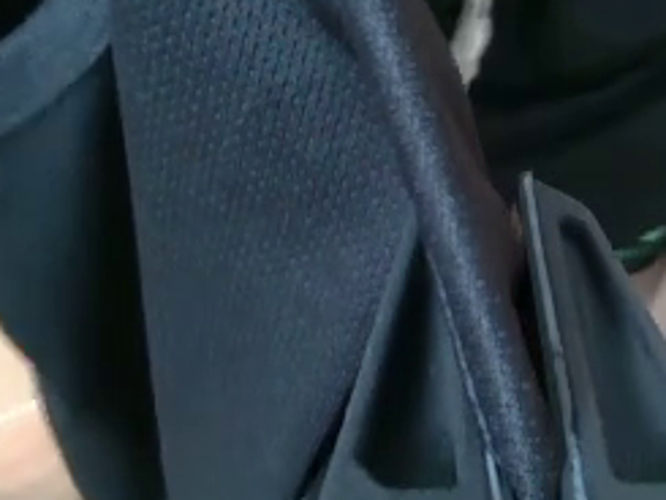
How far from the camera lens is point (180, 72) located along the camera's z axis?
4.69 inches

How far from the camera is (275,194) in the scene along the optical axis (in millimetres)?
124

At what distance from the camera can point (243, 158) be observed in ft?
0.403

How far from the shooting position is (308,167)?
12.0cm

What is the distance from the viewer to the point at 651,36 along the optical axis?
524 millimetres

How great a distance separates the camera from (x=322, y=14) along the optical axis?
11.0 centimetres

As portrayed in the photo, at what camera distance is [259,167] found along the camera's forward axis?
0.123 m

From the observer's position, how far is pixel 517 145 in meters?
0.595

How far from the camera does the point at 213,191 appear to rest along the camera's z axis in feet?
0.416

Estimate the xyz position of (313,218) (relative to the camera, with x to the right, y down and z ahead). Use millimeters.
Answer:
(-2, -4, 123)
